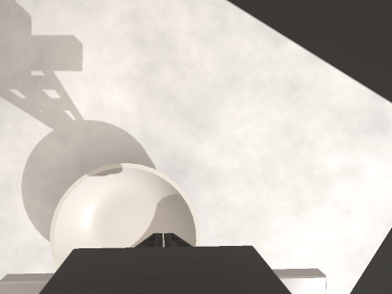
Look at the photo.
the spot at pixel (11, 24) distance to camera:
0.181 meters
the spot at pixel (164, 112) distance from the bowl at pixel (121, 210):
0.083 meters
the spot at pixel (268, 89)–the spot at pixel (3, 172) distance:
0.218 meters
